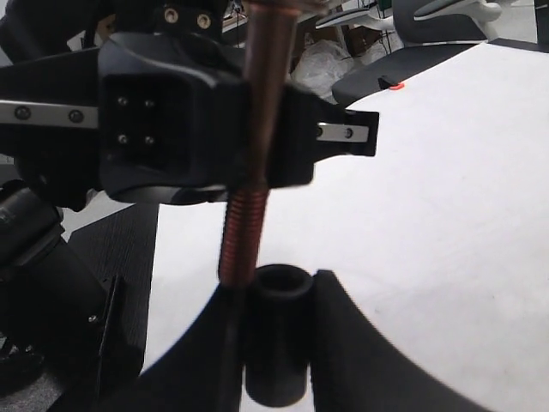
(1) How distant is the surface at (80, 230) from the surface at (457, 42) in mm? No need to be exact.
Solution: 1268 millimeters
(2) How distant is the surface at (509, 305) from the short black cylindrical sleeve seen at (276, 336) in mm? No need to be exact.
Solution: 242 millimeters
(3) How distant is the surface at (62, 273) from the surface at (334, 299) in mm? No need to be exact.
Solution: 381 millimeters
